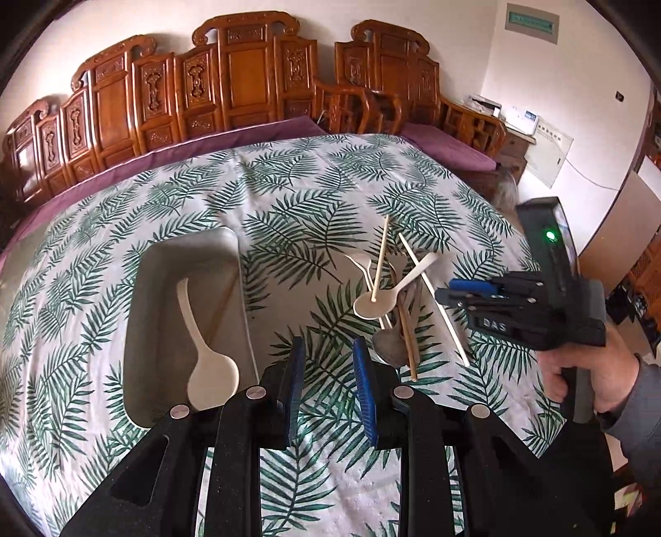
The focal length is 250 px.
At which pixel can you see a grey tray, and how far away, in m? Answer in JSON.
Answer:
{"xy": [160, 320], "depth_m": 0.241}

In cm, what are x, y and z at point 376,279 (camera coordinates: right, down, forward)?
(5.1, -0.2, 27.6)

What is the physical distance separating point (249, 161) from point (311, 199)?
21.4 cm

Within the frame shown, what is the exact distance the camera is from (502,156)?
1166 millimetres

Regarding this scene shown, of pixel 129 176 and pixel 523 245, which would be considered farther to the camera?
pixel 129 176

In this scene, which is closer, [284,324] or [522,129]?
[284,324]

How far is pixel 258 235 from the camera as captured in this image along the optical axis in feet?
1.12

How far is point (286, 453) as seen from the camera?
175mm

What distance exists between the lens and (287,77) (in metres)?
0.93

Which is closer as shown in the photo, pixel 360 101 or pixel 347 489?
pixel 347 489

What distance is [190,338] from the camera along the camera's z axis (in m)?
0.23

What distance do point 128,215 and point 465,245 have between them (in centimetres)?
61.4

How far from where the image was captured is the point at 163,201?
396 mm

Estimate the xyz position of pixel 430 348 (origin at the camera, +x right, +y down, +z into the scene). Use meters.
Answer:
(0.107, 0.072, 0.250)

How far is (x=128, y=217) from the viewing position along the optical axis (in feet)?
1.19

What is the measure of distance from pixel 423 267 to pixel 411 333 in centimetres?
8.7

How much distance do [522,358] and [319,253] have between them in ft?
0.98

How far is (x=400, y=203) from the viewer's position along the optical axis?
419mm
